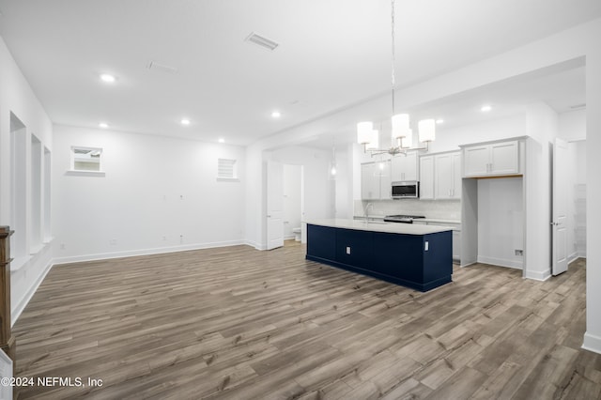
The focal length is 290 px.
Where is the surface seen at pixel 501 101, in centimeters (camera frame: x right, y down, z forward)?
(325, -158, 464)

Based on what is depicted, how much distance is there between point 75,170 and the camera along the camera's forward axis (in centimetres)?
615

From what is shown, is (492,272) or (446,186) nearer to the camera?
(492,272)

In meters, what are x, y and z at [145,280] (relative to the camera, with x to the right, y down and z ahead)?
(-2.57, 1.33, 4.77)

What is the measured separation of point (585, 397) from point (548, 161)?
4238 mm

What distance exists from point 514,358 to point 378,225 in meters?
2.87

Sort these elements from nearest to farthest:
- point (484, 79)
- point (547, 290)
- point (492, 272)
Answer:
point (484, 79) < point (547, 290) < point (492, 272)

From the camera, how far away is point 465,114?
17.3 feet

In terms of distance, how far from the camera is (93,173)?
248 inches

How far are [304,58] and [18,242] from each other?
4.35 m

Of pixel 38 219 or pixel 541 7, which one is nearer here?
pixel 541 7

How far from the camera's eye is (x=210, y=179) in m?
7.90

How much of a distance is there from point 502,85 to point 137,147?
23.5 ft

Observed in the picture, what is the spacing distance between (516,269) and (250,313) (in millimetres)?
5075

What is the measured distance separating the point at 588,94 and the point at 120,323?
508 cm

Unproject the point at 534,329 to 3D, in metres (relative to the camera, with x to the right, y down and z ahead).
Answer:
(2.39, 1.32, 2.93)

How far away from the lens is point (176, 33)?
2742 mm

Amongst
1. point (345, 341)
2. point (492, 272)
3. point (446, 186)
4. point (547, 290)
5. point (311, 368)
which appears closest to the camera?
point (311, 368)

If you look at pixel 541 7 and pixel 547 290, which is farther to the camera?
pixel 547 290

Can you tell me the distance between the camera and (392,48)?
2951mm

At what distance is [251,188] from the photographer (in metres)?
8.20

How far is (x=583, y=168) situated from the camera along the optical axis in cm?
633

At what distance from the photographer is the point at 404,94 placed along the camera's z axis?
3.98 metres
